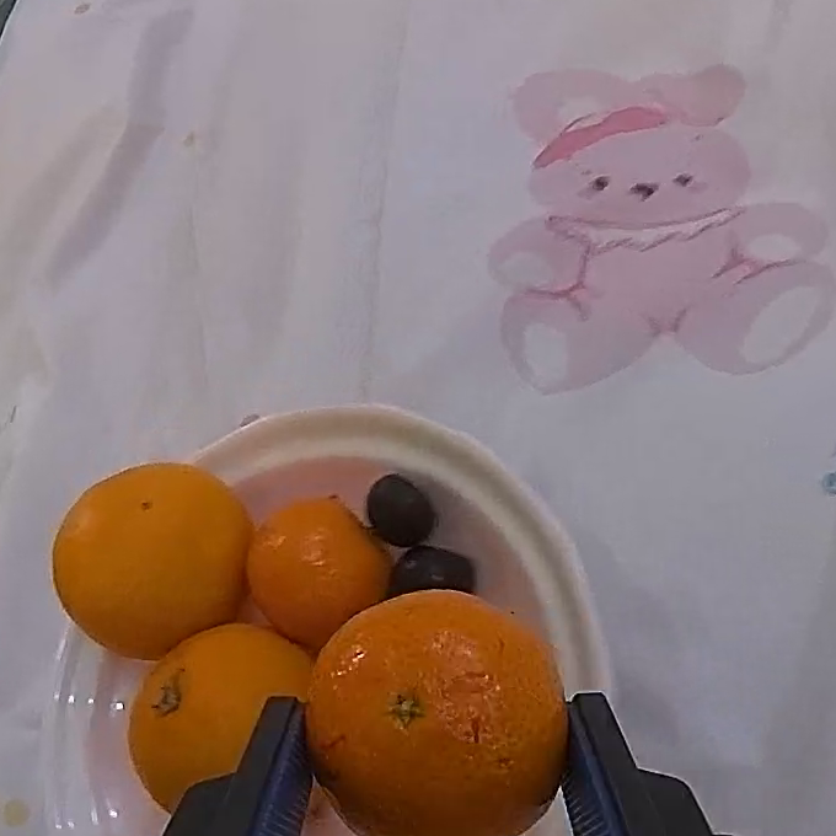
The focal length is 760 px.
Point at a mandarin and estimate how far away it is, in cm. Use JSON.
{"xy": [435, 719], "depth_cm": 10.5}
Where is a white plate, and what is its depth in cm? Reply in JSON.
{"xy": [552, 567], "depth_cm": 18.7}
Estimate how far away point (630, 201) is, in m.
0.232
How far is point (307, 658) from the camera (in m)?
0.206
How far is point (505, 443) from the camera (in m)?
0.224
